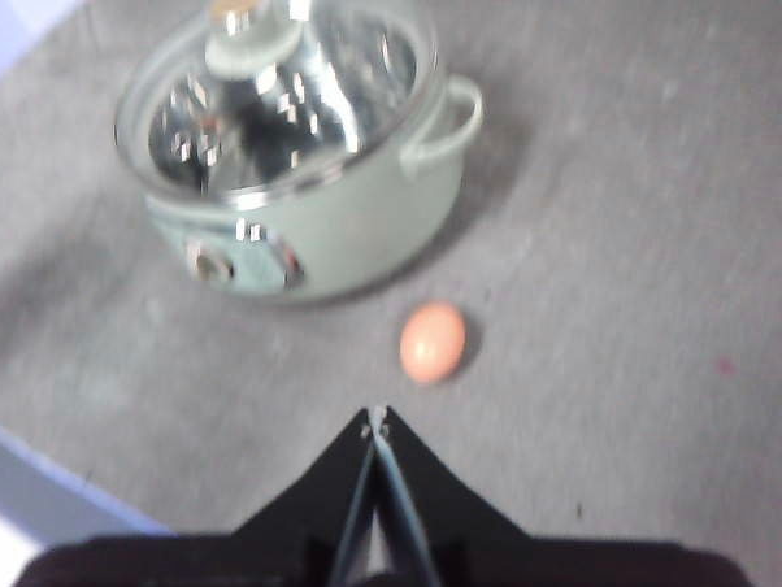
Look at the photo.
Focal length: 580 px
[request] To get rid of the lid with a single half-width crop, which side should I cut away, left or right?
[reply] Left.
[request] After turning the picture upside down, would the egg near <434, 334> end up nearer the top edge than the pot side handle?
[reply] Yes.
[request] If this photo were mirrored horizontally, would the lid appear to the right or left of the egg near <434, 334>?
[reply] Right.
